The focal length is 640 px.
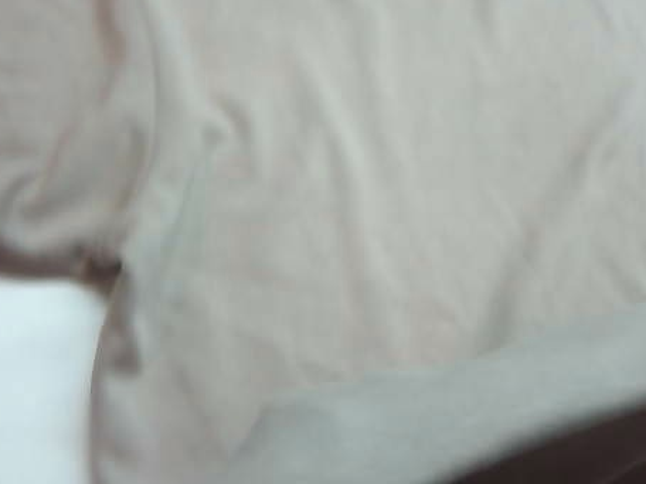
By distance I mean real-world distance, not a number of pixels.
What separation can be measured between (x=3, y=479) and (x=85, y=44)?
17.8cm

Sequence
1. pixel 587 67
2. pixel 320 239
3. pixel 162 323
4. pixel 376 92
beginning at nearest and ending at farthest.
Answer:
pixel 162 323
pixel 320 239
pixel 376 92
pixel 587 67

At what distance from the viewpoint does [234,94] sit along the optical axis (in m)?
0.30

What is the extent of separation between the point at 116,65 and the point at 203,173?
0.196 ft

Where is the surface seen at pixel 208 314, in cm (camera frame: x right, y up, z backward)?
(-4.3, -2.7, -24.7)

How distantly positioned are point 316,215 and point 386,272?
0.04m

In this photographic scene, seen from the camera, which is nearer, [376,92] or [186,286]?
[186,286]

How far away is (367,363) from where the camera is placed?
25.5cm

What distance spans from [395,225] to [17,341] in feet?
0.51

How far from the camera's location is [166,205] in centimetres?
24.4

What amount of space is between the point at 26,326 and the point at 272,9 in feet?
0.65

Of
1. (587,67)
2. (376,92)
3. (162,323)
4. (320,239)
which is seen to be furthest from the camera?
(587,67)

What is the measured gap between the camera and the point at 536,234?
12.34 inches

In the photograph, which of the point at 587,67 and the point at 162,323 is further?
the point at 587,67

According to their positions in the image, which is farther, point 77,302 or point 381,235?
point 381,235

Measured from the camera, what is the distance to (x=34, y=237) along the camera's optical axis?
23.4 cm

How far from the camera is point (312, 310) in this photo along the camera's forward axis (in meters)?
0.26

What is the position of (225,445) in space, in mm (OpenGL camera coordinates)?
(-33, -70, -226)

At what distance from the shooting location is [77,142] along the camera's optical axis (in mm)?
259

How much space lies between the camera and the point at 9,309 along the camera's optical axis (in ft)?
0.75

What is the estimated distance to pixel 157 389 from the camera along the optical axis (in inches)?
8.99

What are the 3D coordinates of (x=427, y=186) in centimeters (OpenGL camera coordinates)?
(5.0, 2.7, -30.8)

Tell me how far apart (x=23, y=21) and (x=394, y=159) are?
17.2 centimetres
